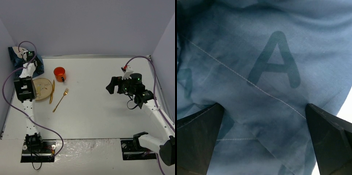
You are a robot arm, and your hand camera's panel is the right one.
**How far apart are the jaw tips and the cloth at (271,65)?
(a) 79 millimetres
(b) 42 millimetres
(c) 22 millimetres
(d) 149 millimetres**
(b) 42 millimetres

